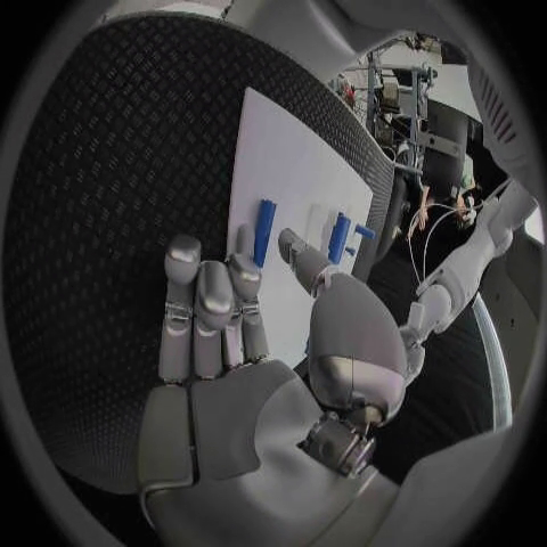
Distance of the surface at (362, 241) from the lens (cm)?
Roughly 40.5 cm.
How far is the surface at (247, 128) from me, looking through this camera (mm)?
About 100 mm from the camera.
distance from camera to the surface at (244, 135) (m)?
Estimated at 0.101 m.
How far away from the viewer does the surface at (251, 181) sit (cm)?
Maybe 12.0 cm.
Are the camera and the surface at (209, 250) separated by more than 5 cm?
yes
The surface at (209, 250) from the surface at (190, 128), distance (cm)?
Looks like 7.8 cm.
